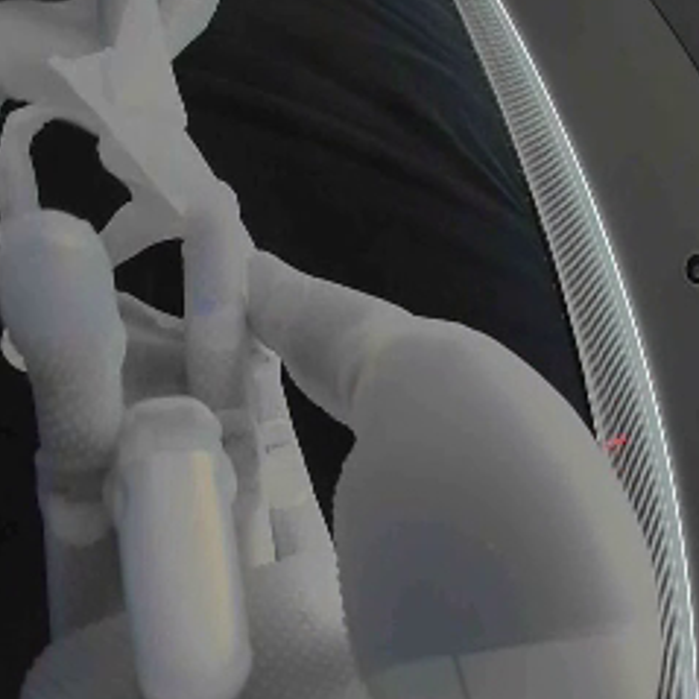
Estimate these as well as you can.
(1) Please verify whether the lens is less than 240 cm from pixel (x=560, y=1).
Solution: Yes
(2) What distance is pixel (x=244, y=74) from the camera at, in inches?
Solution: 32.5 in
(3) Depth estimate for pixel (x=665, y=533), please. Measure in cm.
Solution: 101.6 cm
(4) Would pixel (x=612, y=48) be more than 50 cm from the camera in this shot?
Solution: Yes
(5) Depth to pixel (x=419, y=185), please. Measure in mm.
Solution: 1061 mm
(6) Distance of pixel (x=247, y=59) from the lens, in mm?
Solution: 844 mm
